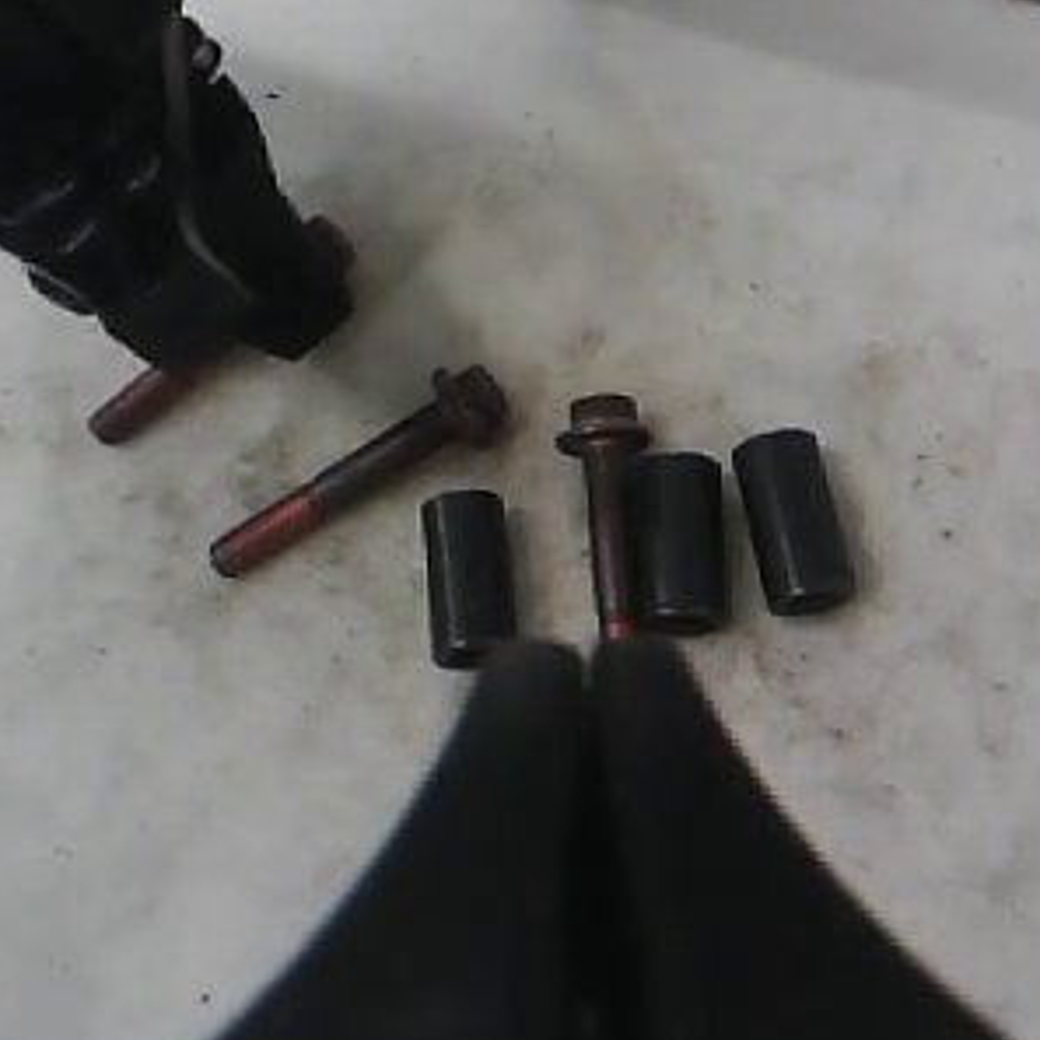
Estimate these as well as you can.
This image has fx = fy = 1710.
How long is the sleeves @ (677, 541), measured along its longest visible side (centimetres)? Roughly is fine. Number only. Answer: 4
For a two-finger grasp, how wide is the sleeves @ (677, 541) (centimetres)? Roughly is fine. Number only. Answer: 2
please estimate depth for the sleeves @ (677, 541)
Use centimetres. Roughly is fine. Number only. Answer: 34
